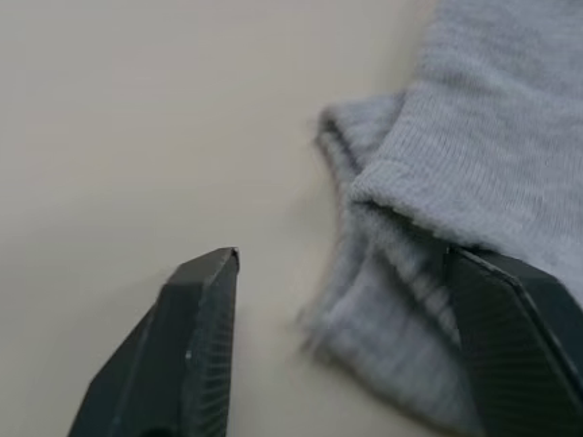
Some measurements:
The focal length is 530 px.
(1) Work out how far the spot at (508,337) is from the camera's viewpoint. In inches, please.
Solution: Its depth is about 2.8 inches.
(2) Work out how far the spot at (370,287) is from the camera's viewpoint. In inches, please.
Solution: Its depth is about 3.7 inches.
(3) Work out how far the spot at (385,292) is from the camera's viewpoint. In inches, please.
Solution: Its depth is about 3.7 inches.
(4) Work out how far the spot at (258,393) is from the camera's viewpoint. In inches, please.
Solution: Its depth is about 3.7 inches.
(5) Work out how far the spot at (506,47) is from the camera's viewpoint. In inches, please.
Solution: Its depth is about 5.1 inches.
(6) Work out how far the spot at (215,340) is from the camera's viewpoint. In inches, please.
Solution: Its depth is about 3.0 inches.
